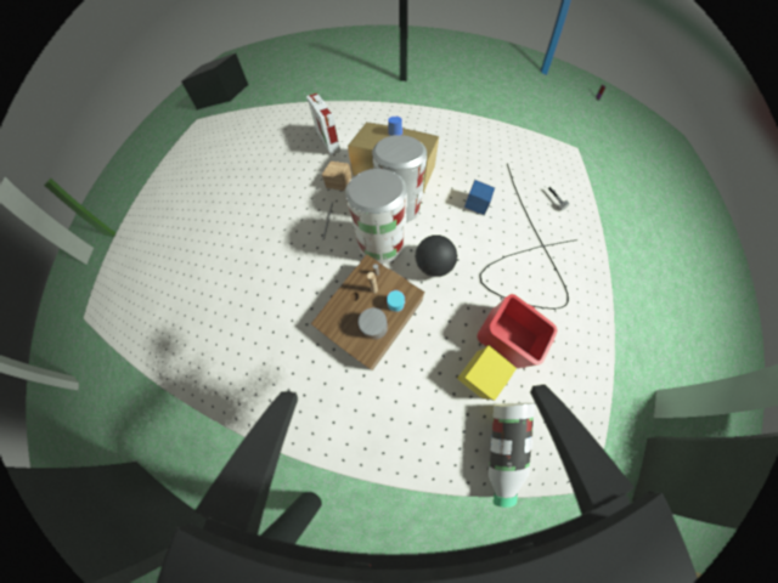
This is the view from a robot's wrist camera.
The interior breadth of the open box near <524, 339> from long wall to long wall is 4.9 centimeters.
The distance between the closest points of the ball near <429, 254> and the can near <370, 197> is 2.0 centimeters.
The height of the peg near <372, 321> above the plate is 2.8 centimeters.
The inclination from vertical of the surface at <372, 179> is 90°.
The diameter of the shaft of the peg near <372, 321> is 2.9 centimeters.
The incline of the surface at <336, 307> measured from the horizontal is 0°.
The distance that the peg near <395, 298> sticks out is 2.0 centimeters.
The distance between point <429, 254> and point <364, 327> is 11.9 centimeters.
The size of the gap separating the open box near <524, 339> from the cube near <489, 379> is 1.2 centimeters.
